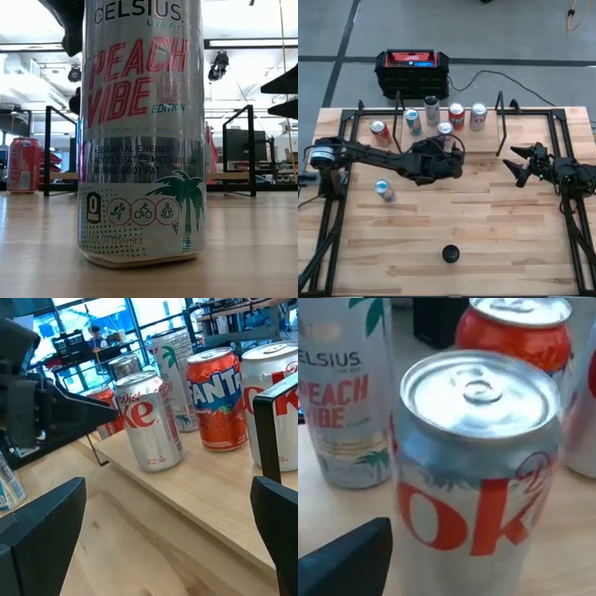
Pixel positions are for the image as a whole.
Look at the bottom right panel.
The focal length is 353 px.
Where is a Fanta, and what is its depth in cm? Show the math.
Position in the image: (512, 328)
Edge pixels: (468, 306), (570, 343)
Size in the image = √((570 − 468)² + (343 − 306)²) = 109 px
Real size ≈ 5.8 cm
Distance = focal length × real size / size in the image = 353 × 5.8 / 109 = 18.8 cm
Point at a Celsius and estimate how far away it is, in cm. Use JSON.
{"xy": [344, 383], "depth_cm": 18.4}
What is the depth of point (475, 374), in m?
0.13
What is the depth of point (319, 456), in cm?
22.9
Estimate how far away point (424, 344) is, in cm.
255.0
